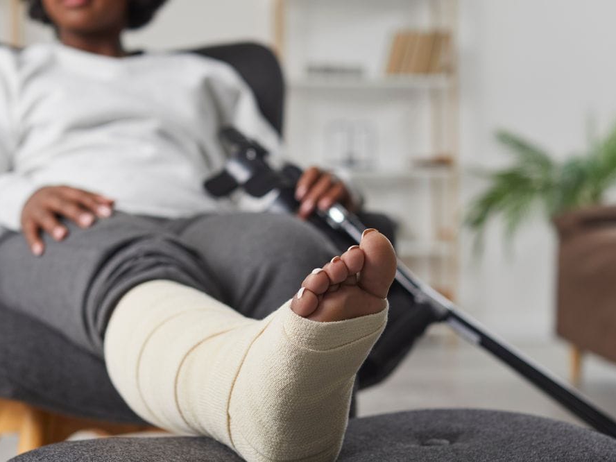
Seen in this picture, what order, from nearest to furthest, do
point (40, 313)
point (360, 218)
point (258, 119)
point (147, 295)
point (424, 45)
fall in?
point (147, 295)
point (40, 313)
point (360, 218)
point (258, 119)
point (424, 45)

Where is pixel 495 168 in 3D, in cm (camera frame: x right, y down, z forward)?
(82, -28, 391)

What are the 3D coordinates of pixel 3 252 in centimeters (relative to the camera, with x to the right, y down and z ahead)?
(-40, 3, 113)

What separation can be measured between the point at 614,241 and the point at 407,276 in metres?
1.31

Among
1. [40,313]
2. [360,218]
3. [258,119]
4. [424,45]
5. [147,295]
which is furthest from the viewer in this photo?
[424,45]

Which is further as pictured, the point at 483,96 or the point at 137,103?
the point at 483,96

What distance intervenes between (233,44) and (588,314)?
4.18 feet

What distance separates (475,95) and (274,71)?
232cm

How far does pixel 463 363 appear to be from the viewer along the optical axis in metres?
3.10

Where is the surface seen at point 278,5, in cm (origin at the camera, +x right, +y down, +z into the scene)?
(-12, -92, 358)

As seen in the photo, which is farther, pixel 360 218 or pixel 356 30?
pixel 356 30

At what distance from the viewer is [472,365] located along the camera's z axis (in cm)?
306

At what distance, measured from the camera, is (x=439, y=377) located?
2795mm

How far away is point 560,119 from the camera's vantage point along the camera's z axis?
401cm

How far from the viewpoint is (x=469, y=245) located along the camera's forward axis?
12.8 feet

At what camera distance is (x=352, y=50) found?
3.87 m

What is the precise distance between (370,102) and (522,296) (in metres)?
1.09

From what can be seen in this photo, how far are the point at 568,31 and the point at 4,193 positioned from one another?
11.0 feet

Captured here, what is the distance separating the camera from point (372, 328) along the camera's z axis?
62cm

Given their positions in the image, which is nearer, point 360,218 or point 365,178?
point 360,218

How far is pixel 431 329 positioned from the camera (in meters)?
3.68

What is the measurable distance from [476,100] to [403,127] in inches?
13.5

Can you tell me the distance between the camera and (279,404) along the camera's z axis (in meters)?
0.62
